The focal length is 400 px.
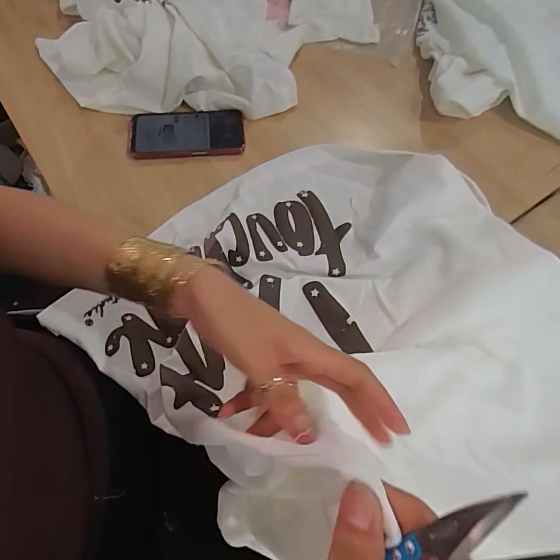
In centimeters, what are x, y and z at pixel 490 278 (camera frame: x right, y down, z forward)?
(22.5, -0.6, 47.0)

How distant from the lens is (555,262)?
1.531 ft

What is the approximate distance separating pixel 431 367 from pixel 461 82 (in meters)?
0.403

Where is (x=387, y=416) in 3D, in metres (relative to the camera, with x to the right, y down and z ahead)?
(0.065, 0.085, 0.270)

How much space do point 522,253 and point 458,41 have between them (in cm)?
34.5

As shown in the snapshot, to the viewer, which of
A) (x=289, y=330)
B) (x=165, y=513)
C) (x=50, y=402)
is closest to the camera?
(x=289, y=330)

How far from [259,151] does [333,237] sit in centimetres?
16.6

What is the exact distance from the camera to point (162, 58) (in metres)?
0.510

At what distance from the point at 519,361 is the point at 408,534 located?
1.189 ft

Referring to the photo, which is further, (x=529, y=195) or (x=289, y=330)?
(x=529, y=195)

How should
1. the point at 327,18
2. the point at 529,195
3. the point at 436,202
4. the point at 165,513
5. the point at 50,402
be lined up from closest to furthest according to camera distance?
the point at 50,402
the point at 165,513
the point at 436,202
the point at 529,195
the point at 327,18

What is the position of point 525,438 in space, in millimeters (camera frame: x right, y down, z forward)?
(238, 154, 444)

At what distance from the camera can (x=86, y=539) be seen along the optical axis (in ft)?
1.017

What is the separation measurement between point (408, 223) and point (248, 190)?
0.662 feet

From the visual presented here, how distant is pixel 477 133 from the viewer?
0.595 meters

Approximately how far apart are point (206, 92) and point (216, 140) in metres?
0.083

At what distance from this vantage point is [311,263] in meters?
0.490

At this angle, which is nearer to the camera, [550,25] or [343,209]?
[343,209]

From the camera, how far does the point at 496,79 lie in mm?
582

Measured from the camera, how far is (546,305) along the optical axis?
47.4cm

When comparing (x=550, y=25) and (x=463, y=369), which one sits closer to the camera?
(x=463, y=369)

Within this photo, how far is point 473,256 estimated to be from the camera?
478 millimetres

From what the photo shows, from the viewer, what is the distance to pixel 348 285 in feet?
1.579
